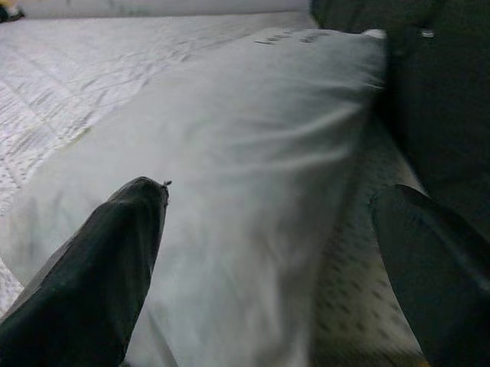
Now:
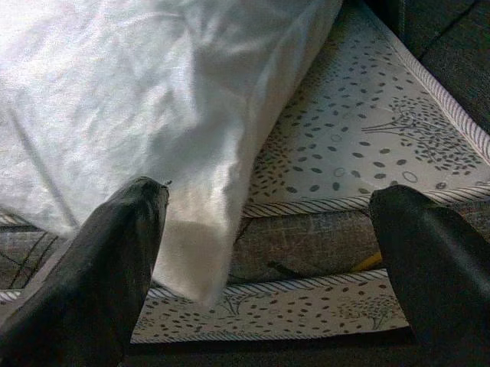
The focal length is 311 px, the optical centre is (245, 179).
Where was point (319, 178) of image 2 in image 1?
[347, 318]
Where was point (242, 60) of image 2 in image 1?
[305, 269]
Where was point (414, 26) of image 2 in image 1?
[419, 161]
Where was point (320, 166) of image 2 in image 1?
[347, 305]
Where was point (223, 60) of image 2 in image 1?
[297, 279]
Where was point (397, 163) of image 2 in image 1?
hidden
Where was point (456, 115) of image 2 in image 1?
hidden
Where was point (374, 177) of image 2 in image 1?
[391, 320]
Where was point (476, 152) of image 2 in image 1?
hidden
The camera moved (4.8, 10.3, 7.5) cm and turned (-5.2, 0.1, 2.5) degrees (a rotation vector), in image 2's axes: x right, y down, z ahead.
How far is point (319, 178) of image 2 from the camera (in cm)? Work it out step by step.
Match in image 1: (347, 318)
Lens distortion: small
With the camera's turn undone = (347, 318) rotated by (5.2, -0.1, -2.5) degrees = (348, 281)
Disparity in y = 281 - 178 = 103 px
Pixels from centre = 281 - 179 = 102 px
Depth = (focal length * move down - pixels from centre * move ahead) / disparity = (311 * 10.3 - 102 * 7.5) / 103 = (3203.3 - 765) / 103 = 2438.3 / 103 = 23.7 cm
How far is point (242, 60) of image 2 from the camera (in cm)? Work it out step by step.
Match in image 1: (305, 269)
Lens distortion: small
With the camera's turn undone = (305, 269) rotated by (5.2, -0.1, -2.5) degrees = (306, 236)
Disparity in y = 236 - 60 = 176 px
Pixels from centre = 236 - 179 = 57 px
Depth = (focal length * move down - pixels from centre * move ahead) / disparity = (311 * 10.3 - 57 * 7.5) / 176 = (3203.3 - 427.5) / 176 = 2775.8 / 176 = 15.8 cm
